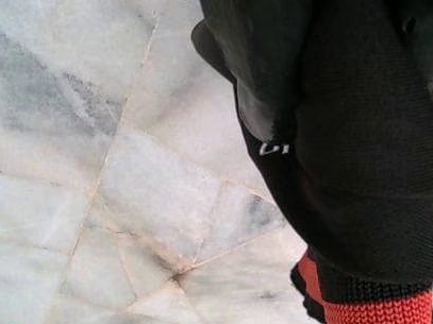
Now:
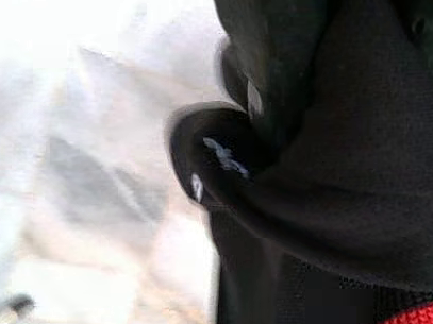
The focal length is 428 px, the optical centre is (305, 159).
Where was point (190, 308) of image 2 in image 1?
[143, 232]
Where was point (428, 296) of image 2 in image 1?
on the gripper
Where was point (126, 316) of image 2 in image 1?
[72, 236]
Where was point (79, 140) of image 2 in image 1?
[21, 35]
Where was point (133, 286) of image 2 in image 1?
[81, 205]
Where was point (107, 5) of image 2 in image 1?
out of view
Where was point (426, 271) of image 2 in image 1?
on the gripper
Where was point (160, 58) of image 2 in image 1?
out of view
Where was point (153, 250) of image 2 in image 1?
[105, 167]
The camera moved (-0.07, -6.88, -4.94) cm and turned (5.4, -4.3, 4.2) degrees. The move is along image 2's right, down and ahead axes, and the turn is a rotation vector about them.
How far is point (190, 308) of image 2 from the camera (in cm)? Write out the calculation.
Same point in image 1: (143, 232)
Lens distortion: small
With the camera's turn undone = (143, 232) rotated by (-5.4, 4.3, -4.2) degrees = (183, 283)
Disparity in y = 283 - 308 = -25 px
Pixels from centre = 283 - 159 = 124 px
Depth = (focal length * move down - pixels from centre * move ahead) / disparity = (428 * (-6.88) - 124 * (-4.94)) / (-25) = (-2944.64 - (-612.56)) / (-25) = -2332.08 / (-25) = 93.3 cm
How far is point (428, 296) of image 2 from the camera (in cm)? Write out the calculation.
Same point in image 1: it moves with the camera, so can't triangulate
Depth by eye: about 6.4 cm
